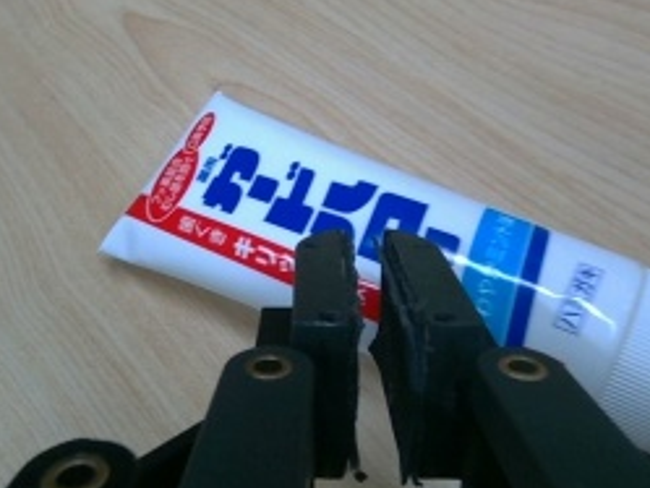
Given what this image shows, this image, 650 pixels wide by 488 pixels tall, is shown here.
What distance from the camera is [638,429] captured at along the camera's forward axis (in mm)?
101

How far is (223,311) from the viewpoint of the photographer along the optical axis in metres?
0.155

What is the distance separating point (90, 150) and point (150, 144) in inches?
0.83

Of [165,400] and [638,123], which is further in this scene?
[638,123]

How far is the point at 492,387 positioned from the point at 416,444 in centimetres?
1.6

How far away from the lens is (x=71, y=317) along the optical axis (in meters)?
0.160

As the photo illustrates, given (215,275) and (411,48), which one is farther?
(411,48)

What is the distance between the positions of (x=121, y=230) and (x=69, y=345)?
0.115ft

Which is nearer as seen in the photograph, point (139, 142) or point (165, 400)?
point (165, 400)

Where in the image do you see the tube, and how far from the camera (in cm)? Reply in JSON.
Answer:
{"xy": [546, 280], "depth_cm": 10.9}

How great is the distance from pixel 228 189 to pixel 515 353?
0.093 metres

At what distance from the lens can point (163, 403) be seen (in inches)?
5.73

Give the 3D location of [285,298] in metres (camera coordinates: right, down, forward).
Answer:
(-0.009, 0.013, 0.134)

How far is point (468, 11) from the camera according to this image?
0.636 feet

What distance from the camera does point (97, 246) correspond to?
169 mm

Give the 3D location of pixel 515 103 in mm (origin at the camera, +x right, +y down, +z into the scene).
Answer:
(58, -43, 174)

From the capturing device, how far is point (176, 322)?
0.155 meters

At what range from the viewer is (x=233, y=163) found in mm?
151
